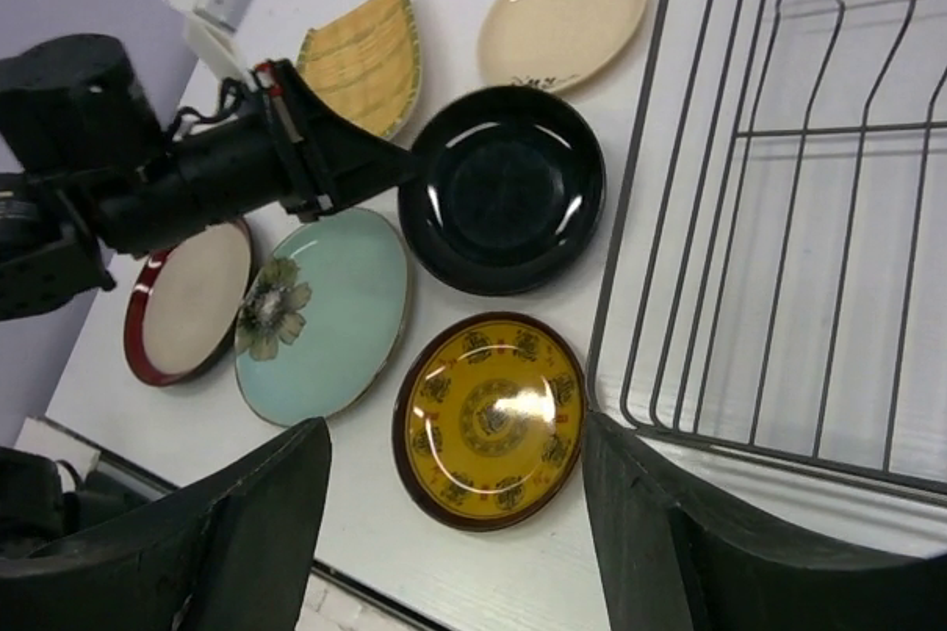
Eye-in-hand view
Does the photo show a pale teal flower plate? Yes.
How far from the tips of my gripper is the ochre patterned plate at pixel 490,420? 11.2 inches, roughly.
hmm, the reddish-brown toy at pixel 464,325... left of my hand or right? I don't see a reddish-brown toy.
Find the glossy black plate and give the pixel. 506,188
